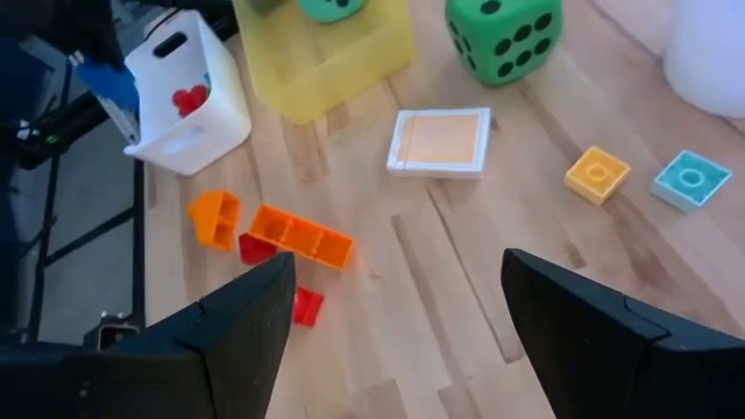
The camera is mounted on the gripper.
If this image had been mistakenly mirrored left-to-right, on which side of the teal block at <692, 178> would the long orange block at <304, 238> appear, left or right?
right

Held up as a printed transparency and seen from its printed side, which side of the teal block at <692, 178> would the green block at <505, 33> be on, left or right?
left

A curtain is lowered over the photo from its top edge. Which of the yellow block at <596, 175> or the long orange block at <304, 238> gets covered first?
the yellow block

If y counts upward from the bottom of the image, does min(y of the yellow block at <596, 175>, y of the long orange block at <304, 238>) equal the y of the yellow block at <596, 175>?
no

